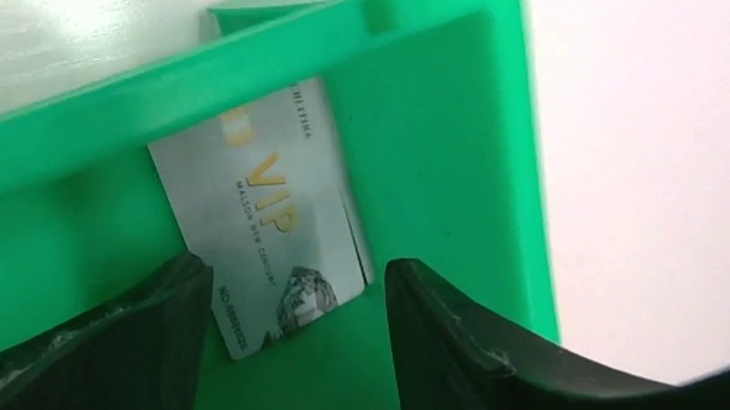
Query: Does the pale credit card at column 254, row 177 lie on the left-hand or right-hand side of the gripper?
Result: Left
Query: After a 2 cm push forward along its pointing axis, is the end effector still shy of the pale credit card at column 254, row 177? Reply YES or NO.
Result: YES
